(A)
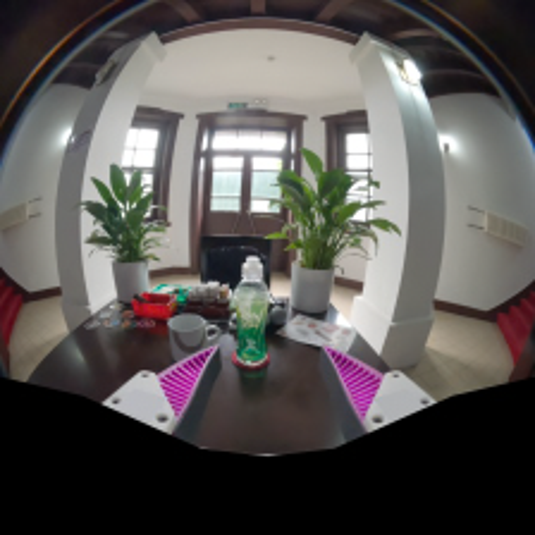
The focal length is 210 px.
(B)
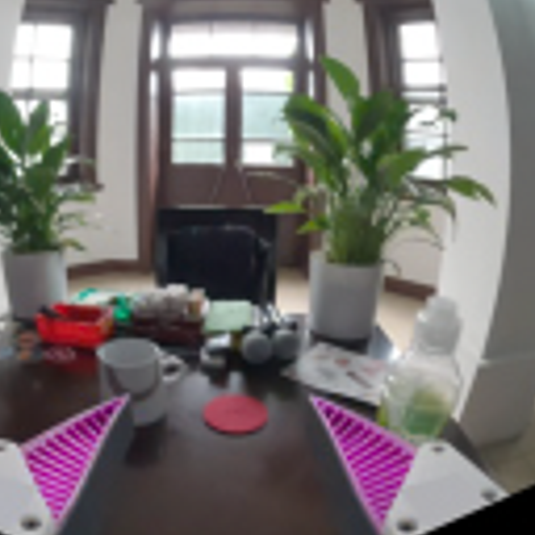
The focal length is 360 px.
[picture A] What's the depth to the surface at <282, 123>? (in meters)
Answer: About 2.98 m
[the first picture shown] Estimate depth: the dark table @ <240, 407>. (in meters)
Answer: About 0.30 m
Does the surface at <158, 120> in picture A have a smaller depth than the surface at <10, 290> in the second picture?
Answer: No
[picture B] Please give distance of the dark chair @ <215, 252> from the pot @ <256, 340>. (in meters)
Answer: About 0.62 m
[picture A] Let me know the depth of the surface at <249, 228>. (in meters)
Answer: About 3.62 m
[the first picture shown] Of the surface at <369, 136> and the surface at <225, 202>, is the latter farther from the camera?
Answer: Yes
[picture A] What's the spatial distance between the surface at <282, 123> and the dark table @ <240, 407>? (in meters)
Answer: About 3.83 m
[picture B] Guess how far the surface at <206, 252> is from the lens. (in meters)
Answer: About 1.19 m
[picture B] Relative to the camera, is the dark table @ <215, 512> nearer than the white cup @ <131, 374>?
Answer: Yes
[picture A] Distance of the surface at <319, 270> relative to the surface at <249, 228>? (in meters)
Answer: About 3.06 m
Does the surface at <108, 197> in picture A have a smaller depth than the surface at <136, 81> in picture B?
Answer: Yes
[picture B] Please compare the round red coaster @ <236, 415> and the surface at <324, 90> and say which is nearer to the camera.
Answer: The round red coaster @ <236, 415>
